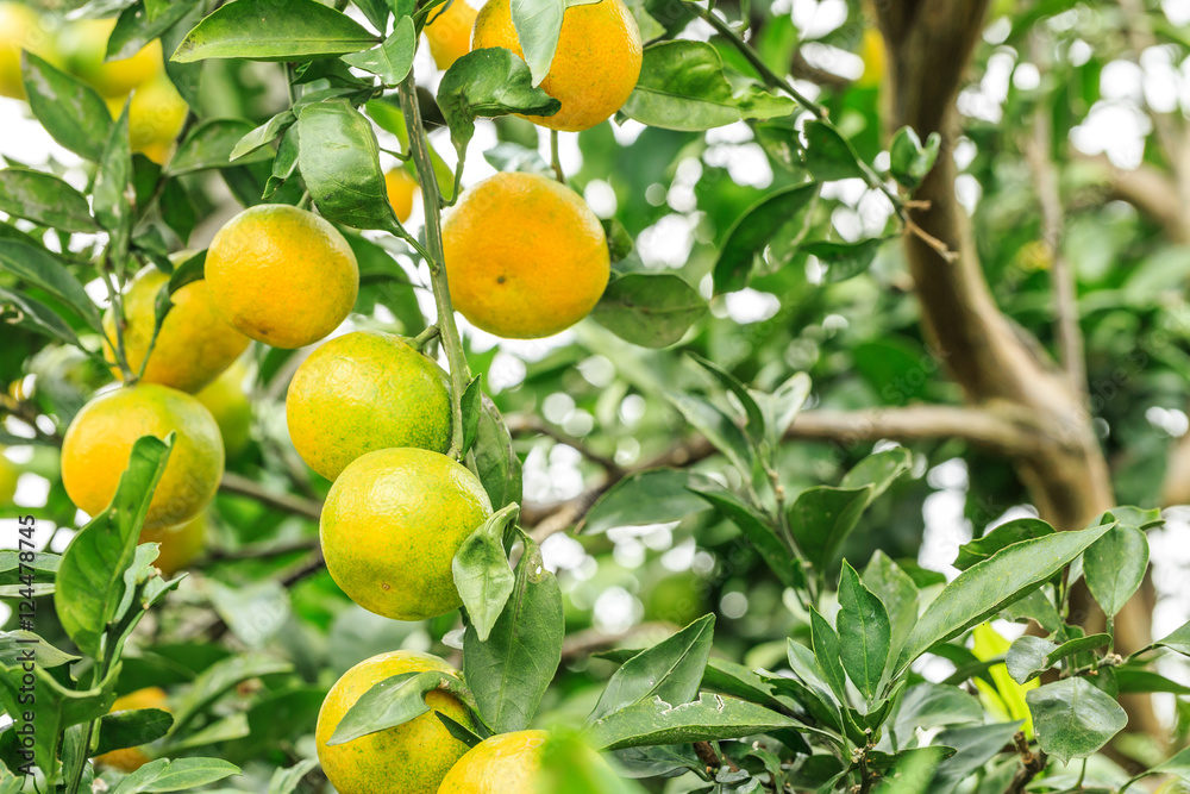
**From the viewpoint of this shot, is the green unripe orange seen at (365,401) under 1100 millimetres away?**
yes

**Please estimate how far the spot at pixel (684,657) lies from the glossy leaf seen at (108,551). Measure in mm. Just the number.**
225

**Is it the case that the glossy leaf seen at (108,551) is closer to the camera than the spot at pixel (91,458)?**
yes

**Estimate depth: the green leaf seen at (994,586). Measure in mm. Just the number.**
490

